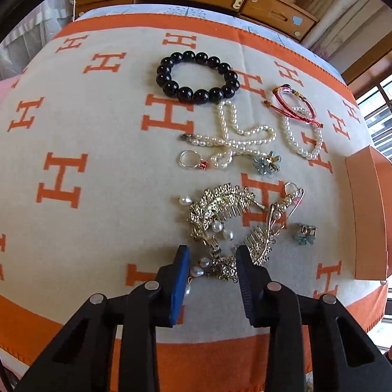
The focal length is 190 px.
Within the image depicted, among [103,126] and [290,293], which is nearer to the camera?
[290,293]

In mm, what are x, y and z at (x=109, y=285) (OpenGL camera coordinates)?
(-63, -62, -112)

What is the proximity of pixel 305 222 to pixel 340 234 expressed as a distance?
0.214 ft

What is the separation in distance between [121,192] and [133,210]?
17 millimetres

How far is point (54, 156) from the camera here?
12.4cm

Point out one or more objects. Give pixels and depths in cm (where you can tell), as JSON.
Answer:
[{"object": "pearl strand", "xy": [235, 133]}, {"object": "small blue flower clip", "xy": [305, 235], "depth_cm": 14.1}, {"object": "ring", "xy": [189, 159]}, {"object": "black bead bracelet", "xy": [196, 77]}, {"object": "pearl bracelet", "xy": [301, 135]}, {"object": "gold pearl hair comb", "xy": [220, 217], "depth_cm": 14.0}]

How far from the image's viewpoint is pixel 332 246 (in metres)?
0.158

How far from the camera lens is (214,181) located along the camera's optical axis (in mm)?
146

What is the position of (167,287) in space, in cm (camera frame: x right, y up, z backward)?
(-1.4, -4.1, -7.7)

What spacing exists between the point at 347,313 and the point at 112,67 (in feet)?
0.907

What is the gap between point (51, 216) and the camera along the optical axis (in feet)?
0.371

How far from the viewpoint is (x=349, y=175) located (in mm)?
187

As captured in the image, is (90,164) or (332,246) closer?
(90,164)

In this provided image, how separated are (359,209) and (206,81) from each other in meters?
0.243

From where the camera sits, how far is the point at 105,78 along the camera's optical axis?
153 millimetres

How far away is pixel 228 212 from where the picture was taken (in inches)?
5.59

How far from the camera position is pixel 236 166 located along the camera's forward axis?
0.154 m
